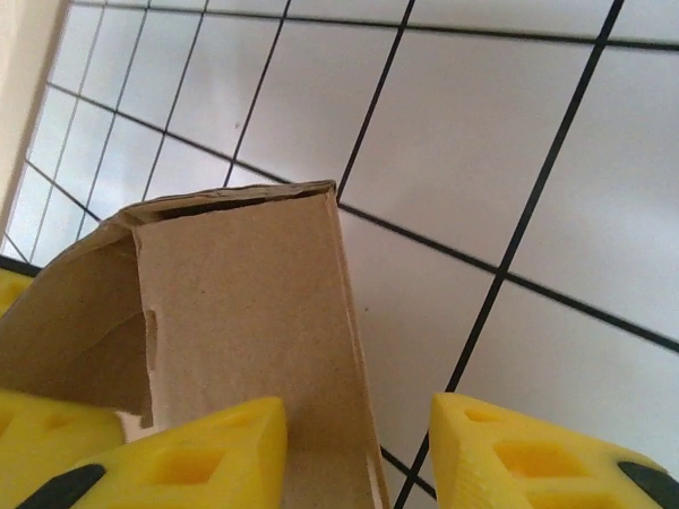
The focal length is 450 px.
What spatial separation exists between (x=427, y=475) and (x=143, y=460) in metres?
0.162

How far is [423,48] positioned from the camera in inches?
8.88

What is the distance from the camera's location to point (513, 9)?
7.81 inches

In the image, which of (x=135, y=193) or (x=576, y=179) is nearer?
(x=576, y=179)

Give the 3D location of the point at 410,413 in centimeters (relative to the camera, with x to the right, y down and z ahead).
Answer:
(3.3, 7.3, 20.5)

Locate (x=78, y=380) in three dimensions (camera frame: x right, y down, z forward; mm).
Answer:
(-80, 39, 138)

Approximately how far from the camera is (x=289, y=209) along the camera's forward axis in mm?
105

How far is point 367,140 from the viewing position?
240 millimetres

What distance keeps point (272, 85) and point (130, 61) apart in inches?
8.44

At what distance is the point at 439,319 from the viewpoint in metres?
0.203

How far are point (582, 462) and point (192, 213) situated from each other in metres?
0.095

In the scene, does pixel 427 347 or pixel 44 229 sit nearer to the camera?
pixel 427 347

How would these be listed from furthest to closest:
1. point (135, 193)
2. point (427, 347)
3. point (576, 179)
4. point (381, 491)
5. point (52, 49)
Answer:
point (52, 49) → point (135, 193) → point (427, 347) → point (576, 179) → point (381, 491)

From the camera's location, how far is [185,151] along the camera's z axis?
34.7cm

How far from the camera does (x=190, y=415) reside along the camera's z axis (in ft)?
0.328

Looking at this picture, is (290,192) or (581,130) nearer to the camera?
(290,192)

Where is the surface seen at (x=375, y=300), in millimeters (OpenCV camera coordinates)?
(18, 23, 224)

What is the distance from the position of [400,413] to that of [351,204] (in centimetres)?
10.9

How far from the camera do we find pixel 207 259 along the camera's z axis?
103mm

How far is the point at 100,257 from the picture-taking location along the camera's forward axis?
12.3 cm

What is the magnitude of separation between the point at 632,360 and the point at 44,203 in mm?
573

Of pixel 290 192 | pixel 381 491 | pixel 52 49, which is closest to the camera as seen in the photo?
pixel 381 491

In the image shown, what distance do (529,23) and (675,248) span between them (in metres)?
0.113
